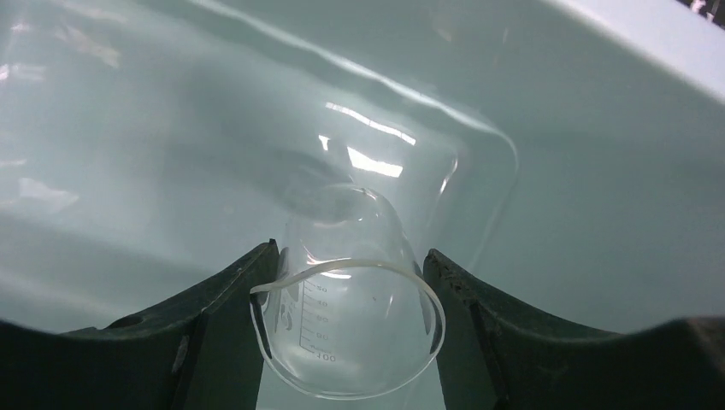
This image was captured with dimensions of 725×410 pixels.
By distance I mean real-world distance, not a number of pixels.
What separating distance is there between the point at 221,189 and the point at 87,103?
7.4cm

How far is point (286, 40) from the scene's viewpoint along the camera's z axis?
17.8 centimetres

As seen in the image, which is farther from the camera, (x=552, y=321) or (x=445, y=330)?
(x=445, y=330)

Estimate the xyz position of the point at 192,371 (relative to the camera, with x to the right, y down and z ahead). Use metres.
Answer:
(-0.032, 0.032, 0.072)

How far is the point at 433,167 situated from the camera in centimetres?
21.3

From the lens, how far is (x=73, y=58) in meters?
0.173

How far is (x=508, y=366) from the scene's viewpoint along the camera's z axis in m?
0.069

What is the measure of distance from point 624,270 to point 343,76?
0.228 meters

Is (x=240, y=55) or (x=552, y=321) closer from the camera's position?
(x=552, y=321)

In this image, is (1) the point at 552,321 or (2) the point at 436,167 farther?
(2) the point at 436,167

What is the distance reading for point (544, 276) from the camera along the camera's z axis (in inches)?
9.75

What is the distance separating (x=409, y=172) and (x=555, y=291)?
13.7 cm

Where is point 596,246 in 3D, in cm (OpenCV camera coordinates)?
(15.9, 2.5, 24.2)

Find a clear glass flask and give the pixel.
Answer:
(350, 333)

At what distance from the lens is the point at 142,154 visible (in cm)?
18.9

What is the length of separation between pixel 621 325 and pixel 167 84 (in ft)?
1.092

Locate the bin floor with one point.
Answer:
[598,171]

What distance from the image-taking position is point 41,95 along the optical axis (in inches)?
6.87

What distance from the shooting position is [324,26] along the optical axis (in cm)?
17.1
